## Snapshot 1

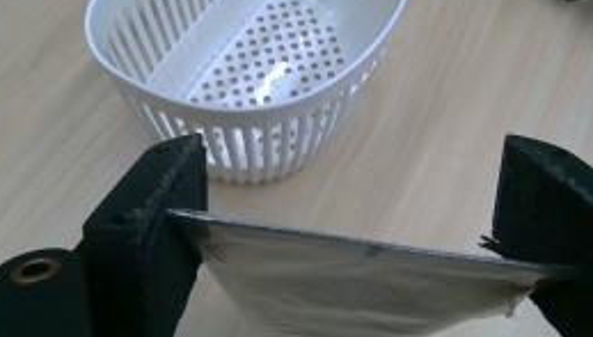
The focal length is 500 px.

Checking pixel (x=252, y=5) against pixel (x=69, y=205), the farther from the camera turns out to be pixel (x=252, y=5).
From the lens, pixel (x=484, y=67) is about thirteen inches away.
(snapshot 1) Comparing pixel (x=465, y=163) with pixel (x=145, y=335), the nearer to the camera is pixel (x=145, y=335).
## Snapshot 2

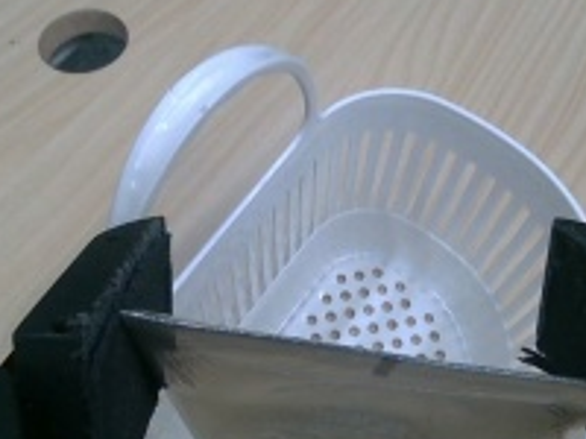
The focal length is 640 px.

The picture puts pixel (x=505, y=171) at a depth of eight inches.
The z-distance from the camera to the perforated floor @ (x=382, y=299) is eleven inches.
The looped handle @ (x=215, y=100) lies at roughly six inches from the camera.
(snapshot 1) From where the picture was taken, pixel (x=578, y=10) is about thirteen inches away.
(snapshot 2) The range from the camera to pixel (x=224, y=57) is six inches.
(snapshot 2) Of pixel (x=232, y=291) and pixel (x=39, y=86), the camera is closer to pixel (x=232, y=291).
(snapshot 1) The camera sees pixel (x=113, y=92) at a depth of twelve inches.
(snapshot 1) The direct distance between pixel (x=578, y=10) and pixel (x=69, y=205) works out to fourteen inches.
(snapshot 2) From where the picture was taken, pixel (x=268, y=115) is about thirteen inches away.
